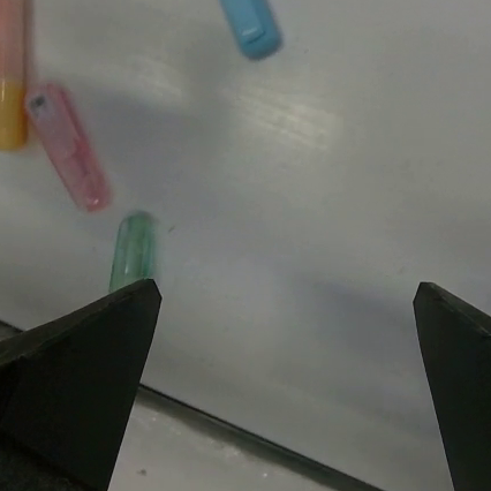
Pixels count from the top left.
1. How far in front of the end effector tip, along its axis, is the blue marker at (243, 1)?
Around 17.8 cm.
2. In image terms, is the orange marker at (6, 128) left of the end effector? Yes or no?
Yes.
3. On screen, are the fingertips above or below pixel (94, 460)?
Above.
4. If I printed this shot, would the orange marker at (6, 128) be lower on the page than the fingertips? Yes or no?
No.
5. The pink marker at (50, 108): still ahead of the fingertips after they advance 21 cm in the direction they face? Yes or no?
No.
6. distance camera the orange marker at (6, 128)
Around 28.3 cm.
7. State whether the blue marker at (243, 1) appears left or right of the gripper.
Left.
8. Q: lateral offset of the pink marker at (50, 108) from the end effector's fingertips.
Left by 15.2 cm.
